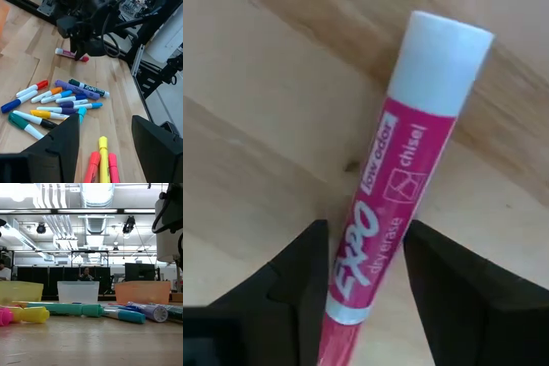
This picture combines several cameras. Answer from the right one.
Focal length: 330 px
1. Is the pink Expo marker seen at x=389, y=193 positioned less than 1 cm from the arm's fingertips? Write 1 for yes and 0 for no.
0
